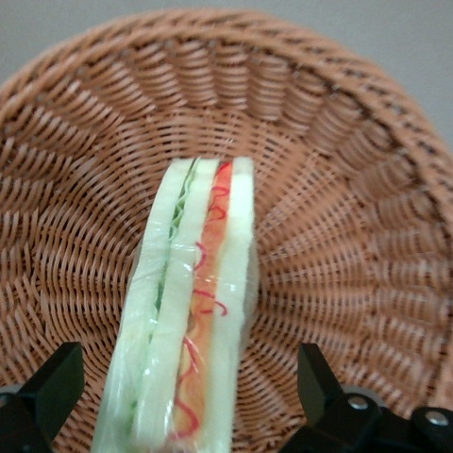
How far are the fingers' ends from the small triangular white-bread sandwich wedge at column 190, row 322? 28 millimeters
